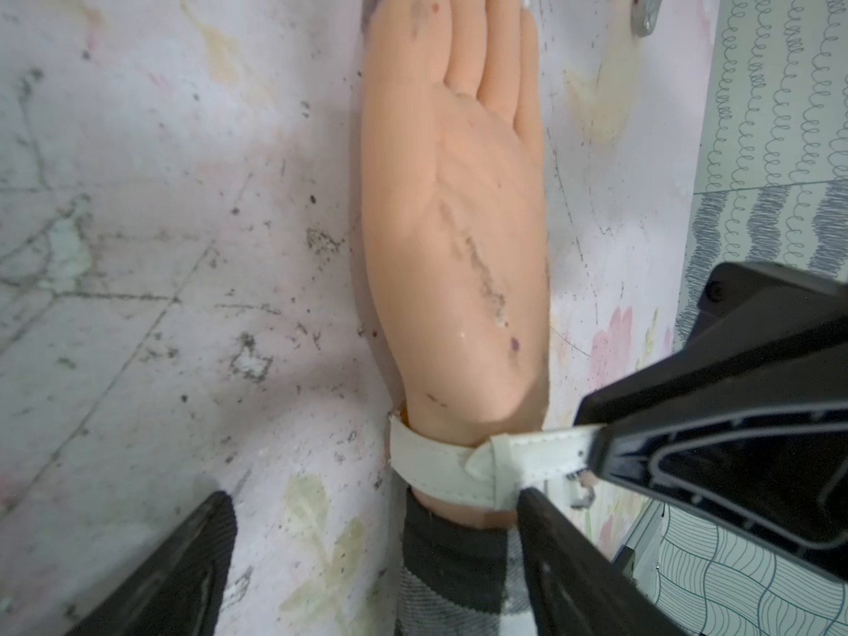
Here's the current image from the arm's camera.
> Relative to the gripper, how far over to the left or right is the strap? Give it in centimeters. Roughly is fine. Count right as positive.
3
